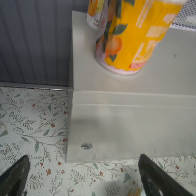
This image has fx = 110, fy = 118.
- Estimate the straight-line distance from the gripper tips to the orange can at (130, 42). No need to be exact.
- approx 0.11 m
